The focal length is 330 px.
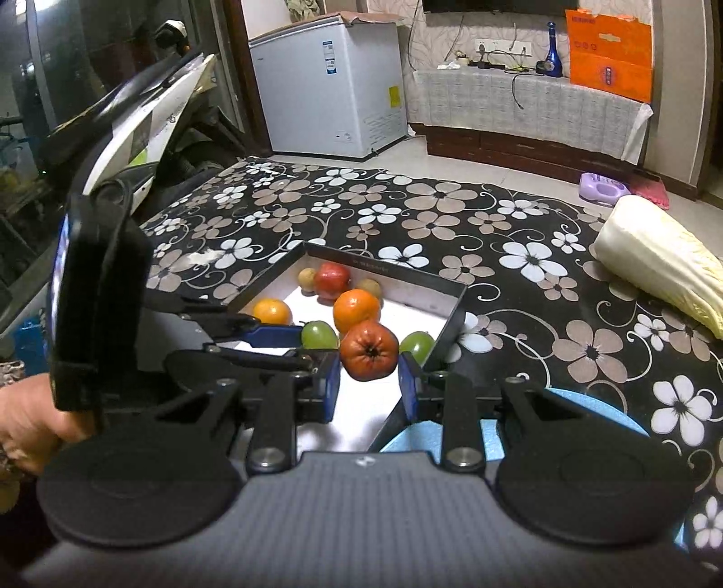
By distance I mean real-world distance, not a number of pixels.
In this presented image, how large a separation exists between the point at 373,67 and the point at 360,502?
2.01 meters

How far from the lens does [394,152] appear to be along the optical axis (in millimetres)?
1929

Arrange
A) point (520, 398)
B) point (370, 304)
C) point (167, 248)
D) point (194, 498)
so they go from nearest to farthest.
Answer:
point (194, 498) → point (520, 398) → point (370, 304) → point (167, 248)

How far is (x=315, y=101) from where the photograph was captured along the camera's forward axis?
1746mm

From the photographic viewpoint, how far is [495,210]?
41.4cm

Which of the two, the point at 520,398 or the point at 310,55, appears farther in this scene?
the point at 310,55

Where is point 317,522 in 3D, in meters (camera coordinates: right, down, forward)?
(-0.008, 0.037, 0.041)

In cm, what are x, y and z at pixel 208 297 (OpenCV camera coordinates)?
(-18.0, 2.2, 35.1)

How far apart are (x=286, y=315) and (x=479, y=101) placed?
1600 mm

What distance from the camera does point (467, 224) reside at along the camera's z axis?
1.299 feet

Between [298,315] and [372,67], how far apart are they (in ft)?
5.92

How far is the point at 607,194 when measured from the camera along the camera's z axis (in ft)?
3.81

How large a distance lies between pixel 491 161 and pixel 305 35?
4.064ft

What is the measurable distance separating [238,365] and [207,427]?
0.10m

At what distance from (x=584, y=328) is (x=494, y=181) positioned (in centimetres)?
140.2

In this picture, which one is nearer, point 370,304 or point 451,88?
point 370,304

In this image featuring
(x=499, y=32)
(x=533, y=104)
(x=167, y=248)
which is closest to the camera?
(x=167, y=248)

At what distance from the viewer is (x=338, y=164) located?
1.86 m

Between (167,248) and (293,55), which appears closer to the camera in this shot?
(167,248)

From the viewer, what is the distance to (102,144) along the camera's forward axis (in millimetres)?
772

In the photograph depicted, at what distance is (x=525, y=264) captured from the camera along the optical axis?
0.32 metres

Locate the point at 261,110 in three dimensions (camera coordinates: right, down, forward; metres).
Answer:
(-0.724, -1.147, 2.016)

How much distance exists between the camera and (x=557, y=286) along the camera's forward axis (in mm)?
292
